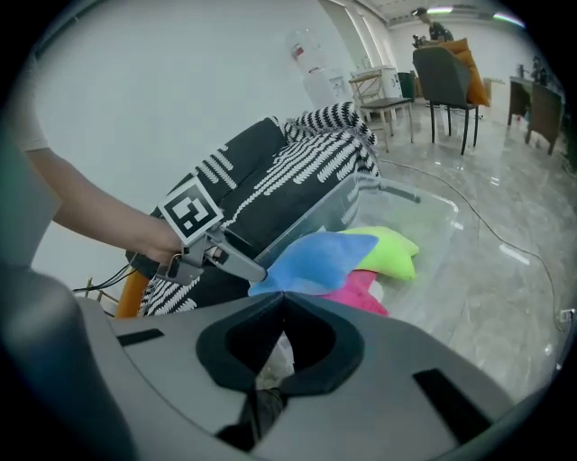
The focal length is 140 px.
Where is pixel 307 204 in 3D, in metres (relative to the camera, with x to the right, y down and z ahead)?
(0.084, -0.090, 0.549)

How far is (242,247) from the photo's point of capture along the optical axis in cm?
30.2

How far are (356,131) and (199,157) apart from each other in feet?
3.301

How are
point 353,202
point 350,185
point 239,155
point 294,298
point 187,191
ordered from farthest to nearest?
point 239,155
point 353,202
point 350,185
point 187,191
point 294,298

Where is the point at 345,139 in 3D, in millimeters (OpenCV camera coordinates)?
(308, -465, 616)

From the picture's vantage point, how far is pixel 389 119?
1110 millimetres

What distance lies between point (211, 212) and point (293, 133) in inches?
40.27

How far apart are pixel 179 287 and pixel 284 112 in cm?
146.0

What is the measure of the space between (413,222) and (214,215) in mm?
650

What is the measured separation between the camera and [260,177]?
0.753 meters

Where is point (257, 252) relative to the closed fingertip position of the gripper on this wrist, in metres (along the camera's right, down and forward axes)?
(-0.105, 0.043, 0.390)

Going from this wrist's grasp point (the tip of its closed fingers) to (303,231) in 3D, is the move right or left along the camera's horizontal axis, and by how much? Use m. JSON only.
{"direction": "right", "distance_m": 0.070}

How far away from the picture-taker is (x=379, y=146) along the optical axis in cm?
111.2

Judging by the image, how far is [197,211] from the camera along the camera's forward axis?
0.160m

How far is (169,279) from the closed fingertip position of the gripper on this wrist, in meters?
0.199

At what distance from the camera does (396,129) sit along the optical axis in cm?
120.0

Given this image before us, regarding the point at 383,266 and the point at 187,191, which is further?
the point at 383,266

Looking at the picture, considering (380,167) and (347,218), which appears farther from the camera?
(380,167)

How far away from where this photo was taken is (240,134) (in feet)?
2.865

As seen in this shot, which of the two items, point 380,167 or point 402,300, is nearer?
point 402,300

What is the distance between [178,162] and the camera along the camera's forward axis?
727mm

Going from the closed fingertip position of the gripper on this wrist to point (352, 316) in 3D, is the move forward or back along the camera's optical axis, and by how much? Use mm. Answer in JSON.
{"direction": "back", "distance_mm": 42}

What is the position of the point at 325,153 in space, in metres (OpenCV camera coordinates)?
(0.182, -0.356, 0.602)

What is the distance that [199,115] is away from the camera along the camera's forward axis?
0.686 metres

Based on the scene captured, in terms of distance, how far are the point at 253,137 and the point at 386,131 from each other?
1161 millimetres

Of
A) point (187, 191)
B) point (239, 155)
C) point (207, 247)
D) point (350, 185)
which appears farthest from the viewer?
point (239, 155)

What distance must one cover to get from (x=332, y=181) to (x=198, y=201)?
568 mm
